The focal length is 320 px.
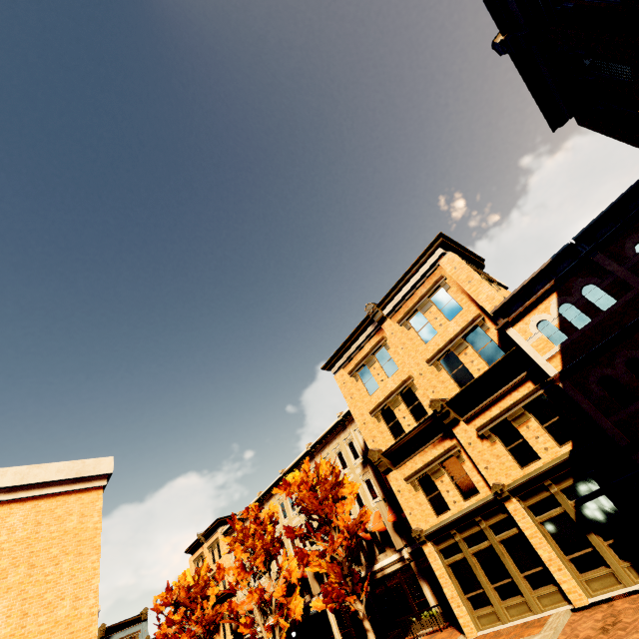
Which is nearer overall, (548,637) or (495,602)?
(548,637)

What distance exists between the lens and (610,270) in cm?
1152

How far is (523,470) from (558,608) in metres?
4.59

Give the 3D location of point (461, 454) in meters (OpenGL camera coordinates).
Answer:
(6.81, -6.48, -15.30)

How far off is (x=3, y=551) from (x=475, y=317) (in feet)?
63.3

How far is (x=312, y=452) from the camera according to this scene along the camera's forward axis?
28953mm

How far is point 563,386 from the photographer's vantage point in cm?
1205

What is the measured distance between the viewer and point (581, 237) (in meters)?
12.3

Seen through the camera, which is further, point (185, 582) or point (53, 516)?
point (185, 582)

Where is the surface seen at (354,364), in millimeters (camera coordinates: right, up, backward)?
(2321, -2975, -20922)

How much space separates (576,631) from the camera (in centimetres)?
1005

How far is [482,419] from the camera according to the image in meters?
14.8

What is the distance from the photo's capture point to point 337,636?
78.5 ft

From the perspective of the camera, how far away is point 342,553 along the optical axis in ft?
55.0

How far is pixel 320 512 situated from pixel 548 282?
53.8 ft

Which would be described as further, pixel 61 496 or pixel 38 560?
pixel 61 496

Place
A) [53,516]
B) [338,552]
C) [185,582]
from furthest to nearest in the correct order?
[185,582], [338,552], [53,516]

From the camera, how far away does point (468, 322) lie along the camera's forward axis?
15.8 metres

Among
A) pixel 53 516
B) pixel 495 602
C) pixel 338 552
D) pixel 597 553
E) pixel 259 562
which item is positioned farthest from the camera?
pixel 259 562

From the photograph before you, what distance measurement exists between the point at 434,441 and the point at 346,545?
746 cm

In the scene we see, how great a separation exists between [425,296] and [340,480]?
40.0ft

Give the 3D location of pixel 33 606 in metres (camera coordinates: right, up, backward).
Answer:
(-8.05, -8.08, -8.99)

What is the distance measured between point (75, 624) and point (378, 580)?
64.0 feet
